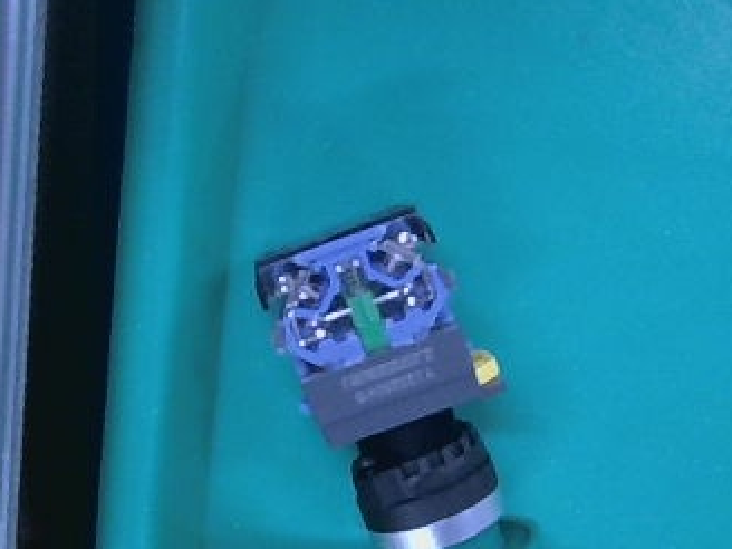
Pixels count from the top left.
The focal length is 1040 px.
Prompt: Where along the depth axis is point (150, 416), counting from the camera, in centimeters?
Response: ~20 centimeters.

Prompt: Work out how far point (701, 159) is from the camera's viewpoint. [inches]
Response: ~9 inches.

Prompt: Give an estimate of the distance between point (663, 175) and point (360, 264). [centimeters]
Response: ~8 centimeters.

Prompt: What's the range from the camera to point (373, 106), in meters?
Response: ~0.22 meters.

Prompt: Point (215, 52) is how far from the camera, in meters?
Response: ~0.20 meters.

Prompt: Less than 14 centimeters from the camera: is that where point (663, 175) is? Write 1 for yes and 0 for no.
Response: 0

